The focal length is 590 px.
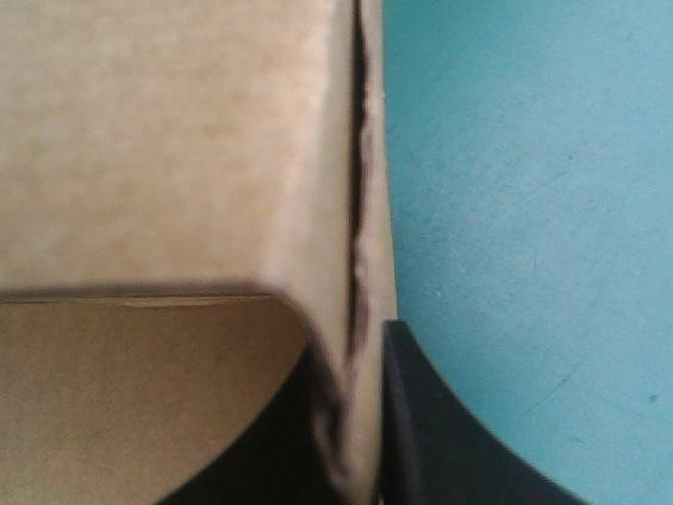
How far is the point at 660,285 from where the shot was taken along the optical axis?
268 mm

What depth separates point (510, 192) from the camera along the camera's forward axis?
28.6 centimetres

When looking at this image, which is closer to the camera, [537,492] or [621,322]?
[537,492]

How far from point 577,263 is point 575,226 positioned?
0.018 metres

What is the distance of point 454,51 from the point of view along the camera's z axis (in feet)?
0.982

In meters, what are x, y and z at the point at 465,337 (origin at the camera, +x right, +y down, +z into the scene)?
(0.061, 0.040, 0.280)

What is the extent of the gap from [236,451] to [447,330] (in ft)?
0.709

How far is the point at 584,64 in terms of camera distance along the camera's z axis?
0.287 meters

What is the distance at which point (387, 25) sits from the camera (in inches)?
12.04

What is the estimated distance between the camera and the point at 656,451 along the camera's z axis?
0.260 metres

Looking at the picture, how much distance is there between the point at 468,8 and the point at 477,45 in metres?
0.021

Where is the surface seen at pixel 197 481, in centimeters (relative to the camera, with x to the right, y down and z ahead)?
(-1.6, 2.6, 6.9)

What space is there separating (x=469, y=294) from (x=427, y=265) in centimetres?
2.5

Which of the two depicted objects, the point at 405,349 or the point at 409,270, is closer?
the point at 405,349

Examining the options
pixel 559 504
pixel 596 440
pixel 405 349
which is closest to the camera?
pixel 559 504

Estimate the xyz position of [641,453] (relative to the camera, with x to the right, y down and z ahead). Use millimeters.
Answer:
(132, 87, 261)

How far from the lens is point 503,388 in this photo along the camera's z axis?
0.899ft

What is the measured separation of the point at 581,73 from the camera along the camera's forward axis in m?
0.287

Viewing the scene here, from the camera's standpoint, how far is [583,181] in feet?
0.919

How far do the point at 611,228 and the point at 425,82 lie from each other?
116mm

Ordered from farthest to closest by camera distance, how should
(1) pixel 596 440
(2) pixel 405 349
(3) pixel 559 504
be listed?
(1) pixel 596 440, (2) pixel 405 349, (3) pixel 559 504
